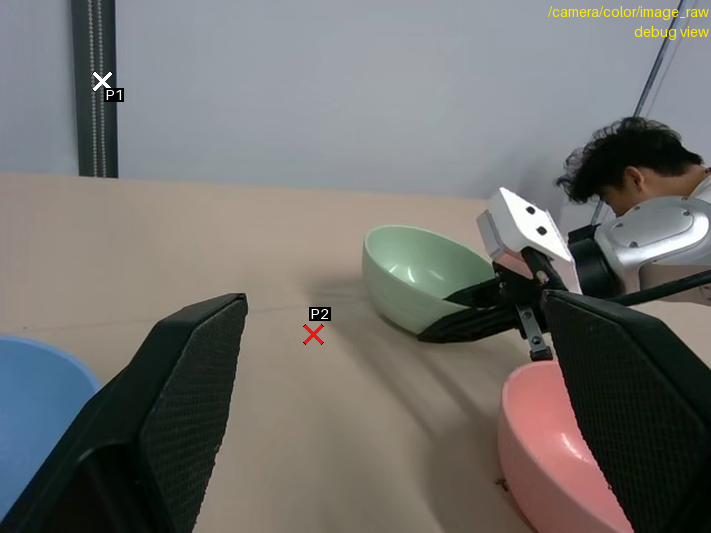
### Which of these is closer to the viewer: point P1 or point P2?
point P2

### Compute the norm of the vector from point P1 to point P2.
roughly 25.5in

